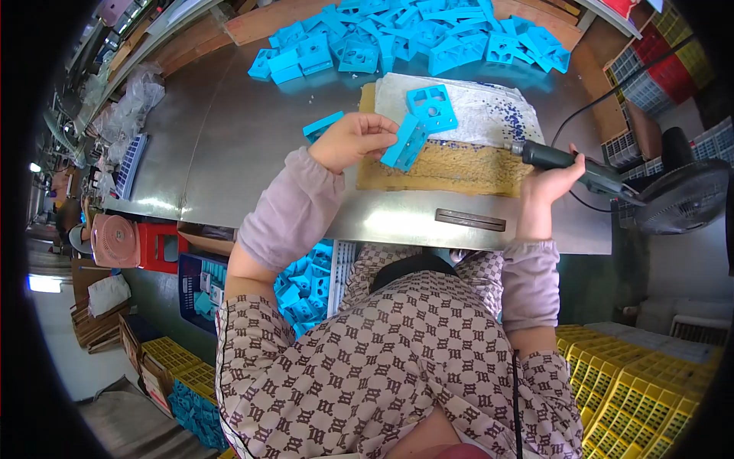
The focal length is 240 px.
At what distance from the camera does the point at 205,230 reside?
3.069ft

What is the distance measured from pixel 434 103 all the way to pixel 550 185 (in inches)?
10.24

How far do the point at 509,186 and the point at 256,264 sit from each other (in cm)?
46.6

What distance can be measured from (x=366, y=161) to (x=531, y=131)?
0.36 meters

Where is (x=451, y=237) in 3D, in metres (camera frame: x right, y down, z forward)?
(0.123, 0.027, 0.433)

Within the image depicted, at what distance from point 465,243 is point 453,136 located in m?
0.21

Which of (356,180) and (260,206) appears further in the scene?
(356,180)

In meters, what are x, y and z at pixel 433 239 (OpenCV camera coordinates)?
(0.087, 0.031, 0.435)

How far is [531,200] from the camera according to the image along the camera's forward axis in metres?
0.31

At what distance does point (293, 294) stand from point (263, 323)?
645mm

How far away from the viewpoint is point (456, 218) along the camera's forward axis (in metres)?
0.42

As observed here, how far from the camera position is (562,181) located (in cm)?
27.6

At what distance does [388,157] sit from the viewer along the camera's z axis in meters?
0.32

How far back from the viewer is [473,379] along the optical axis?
0.655ft

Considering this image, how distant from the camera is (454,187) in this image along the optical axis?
0.43 meters

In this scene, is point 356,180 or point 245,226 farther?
point 356,180

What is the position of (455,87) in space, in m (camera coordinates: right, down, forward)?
(0.147, -0.288, 0.427)

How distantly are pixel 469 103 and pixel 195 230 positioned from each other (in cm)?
140.9

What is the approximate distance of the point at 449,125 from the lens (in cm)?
41.2

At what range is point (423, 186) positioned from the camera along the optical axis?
16.96 inches
